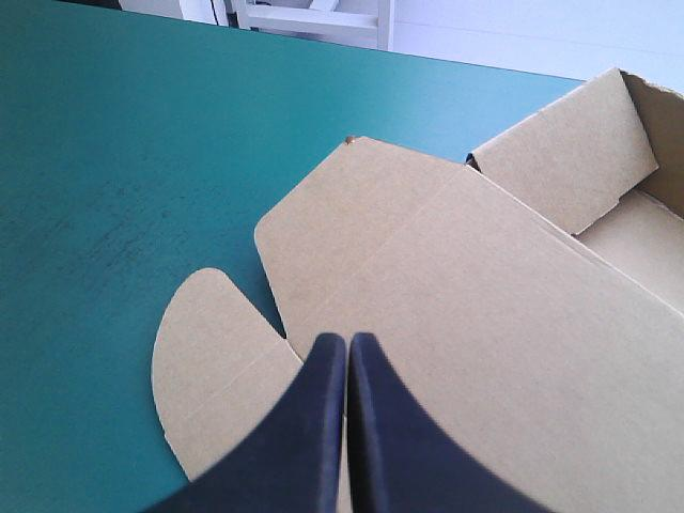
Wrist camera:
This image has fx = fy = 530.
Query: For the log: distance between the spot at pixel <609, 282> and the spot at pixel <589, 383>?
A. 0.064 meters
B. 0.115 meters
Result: A
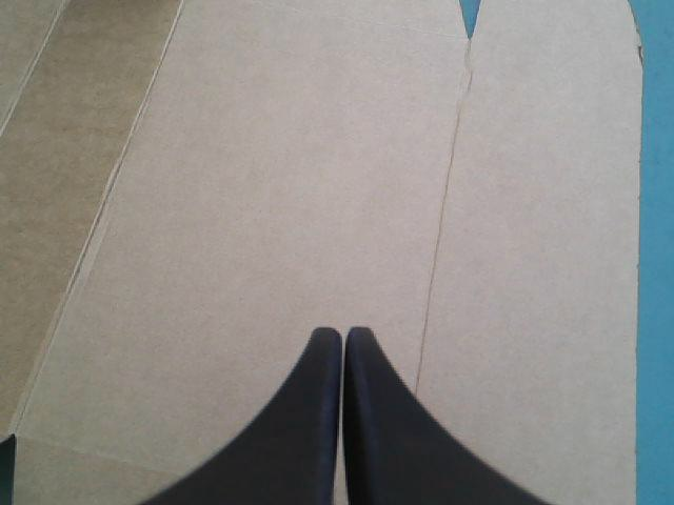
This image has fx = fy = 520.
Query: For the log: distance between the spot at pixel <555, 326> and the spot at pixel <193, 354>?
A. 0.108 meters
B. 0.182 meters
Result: B
